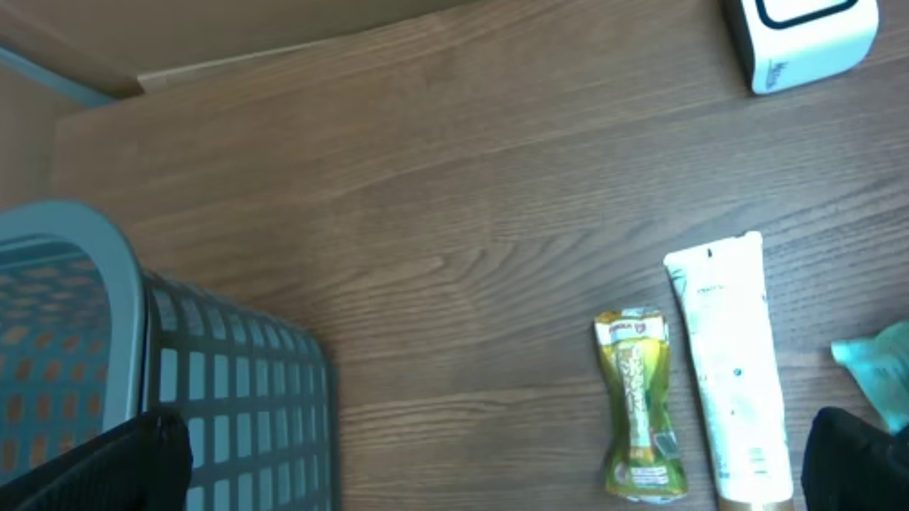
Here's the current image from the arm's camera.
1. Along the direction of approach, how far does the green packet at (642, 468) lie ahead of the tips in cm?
21.4 cm
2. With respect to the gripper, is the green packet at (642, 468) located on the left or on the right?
Right
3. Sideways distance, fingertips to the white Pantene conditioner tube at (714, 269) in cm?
17.3 cm right
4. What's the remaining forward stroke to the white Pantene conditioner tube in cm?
31.7 cm
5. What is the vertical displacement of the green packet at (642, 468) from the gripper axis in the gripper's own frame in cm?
24.5 cm down
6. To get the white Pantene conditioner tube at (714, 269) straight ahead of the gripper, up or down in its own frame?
Down
